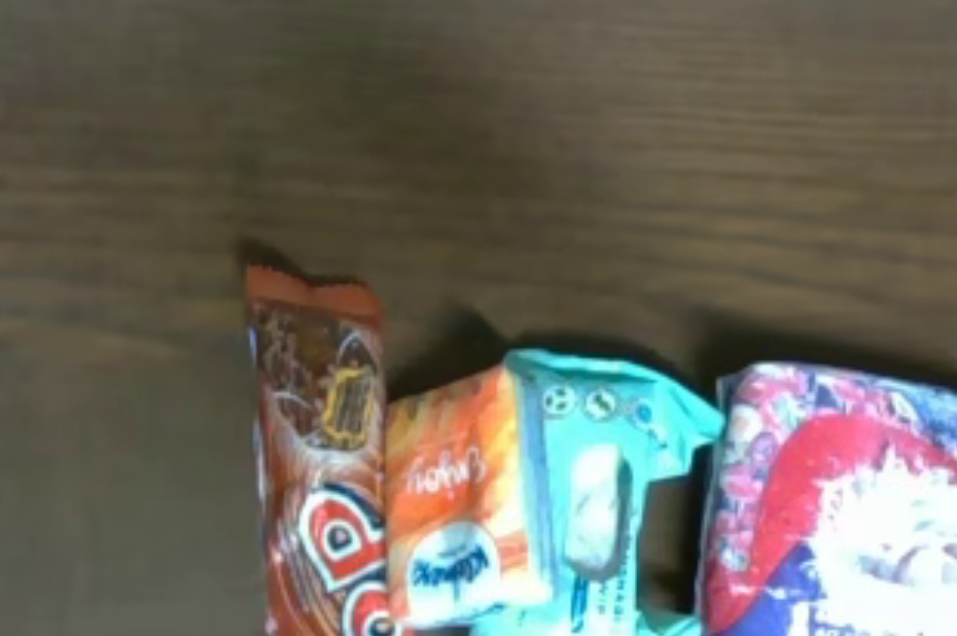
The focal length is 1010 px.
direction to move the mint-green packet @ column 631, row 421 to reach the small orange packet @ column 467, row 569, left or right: left
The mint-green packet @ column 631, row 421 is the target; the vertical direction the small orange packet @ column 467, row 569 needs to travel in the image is up.
